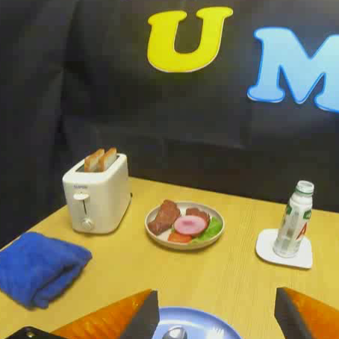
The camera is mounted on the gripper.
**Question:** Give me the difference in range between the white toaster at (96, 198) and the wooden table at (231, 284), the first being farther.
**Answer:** 141 mm

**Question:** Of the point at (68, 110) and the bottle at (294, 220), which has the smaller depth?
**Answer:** The bottle at (294, 220)

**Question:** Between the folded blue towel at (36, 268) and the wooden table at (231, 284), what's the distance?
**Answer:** 385 mm

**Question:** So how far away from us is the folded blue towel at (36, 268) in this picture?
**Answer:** 380 mm

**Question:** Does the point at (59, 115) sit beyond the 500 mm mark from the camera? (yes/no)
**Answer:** Yes

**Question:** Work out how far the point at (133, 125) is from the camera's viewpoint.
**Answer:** 939 mm

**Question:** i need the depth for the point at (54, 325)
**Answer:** 307 mm

